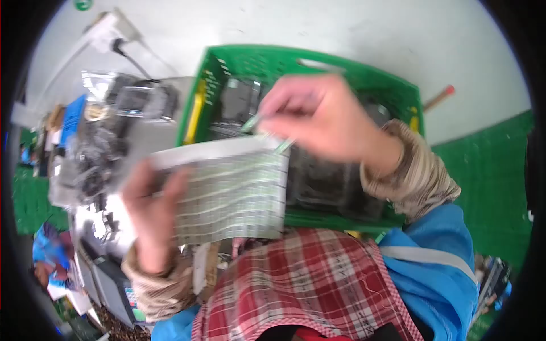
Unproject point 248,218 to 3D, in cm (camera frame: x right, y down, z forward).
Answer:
(-4.3, 8.7, 31.1)

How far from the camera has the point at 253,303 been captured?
15.3 centimetres

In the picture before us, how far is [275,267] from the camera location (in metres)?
0.227

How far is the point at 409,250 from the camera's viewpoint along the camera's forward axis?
138 millimetres

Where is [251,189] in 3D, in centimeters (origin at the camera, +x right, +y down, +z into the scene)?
(-3.5, 3.1, 29.4)

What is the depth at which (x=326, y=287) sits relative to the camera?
0.555ft

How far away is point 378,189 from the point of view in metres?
0.192

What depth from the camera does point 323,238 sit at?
249mm

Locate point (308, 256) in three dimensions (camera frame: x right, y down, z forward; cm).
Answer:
(4.9, 11.7, 21.5)

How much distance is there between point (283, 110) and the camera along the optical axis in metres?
0.175

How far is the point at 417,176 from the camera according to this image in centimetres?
15.0

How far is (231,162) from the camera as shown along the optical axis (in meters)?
0.236
